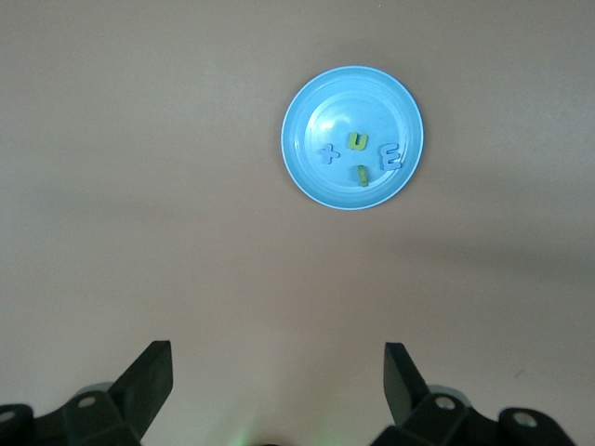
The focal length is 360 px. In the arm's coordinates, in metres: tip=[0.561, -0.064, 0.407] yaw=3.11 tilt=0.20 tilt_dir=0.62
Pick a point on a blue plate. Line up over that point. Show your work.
Blue plate: at (353, 137)
Where the gripper would land: (336, 211)
Gap right in the picture ≈ 0.026 m
Gap up in the picture ≈ 0.111 m
Picture right, in the arm's axes = (cos(yaw), sin(yaw)) = (cos(3.11), sin(3.11)) = (-1.000, 0.032)
Picture up, in the arm's axes = (-sin(yaw), cos(yaw)) = (-0.032, -1.000)
Move = gap right × picture right + gap up × picture up = 0.026 × (-1.000, 0.032) + 0.111 × (-0.032, -1.000) = (-0.030, -0.110) m
Goal = tip + move = (0.561, -0.064) + (-0.030, -0.110) = (0.531, -0.174) m
Distance to move = √((-0.030)² + (-0.110)²) = 0.114 m
Already lined up (within 0.02 m)? 0.114 ≥ 0.02, so no
